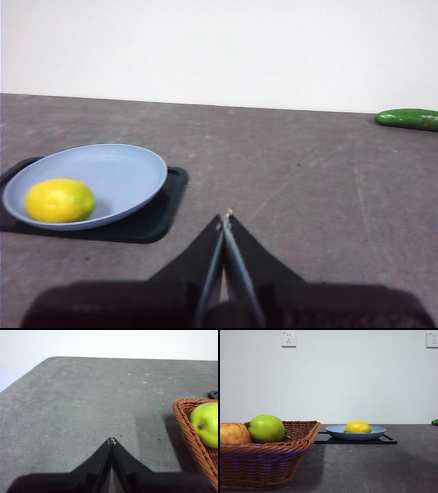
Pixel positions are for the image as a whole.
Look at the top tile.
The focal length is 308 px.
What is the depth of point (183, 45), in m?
0.74
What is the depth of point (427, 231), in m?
0.39
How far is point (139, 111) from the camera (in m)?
0.74
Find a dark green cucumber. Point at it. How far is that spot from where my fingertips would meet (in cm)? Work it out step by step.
Where the fingertips would meet: at (226, 236), depth ~ 12.3 cm
Dark green cucumber: at (408, 118), depth ~ 67.7 cm
Ahead = object depth - fingertip depth = 67.7 - 12.3 = 55.4 cm
Right of the fingertips ~ 40.0 cm
Down from the fingertips ~ -12.7 cm
Distance = sqrt(ahead**2 + right**2 + down**2) = sqrt(55.4**2 + 40.0**2 + (-12.7)**2) = 69.5 cm
